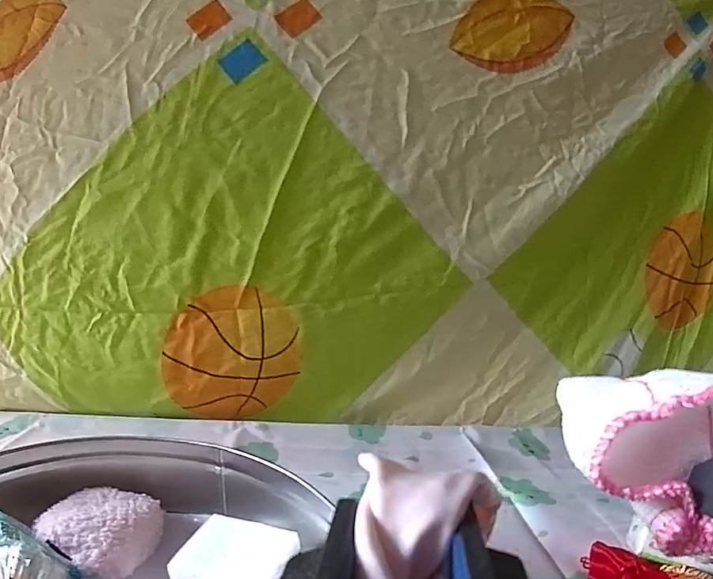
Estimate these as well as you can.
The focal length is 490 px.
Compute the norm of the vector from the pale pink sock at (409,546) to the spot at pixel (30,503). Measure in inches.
Approx. 11.2 inches

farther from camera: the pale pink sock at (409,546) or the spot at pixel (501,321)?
The spot at pixel (501,321)

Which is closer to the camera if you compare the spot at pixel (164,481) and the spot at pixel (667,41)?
The spot at pixel (164,481)

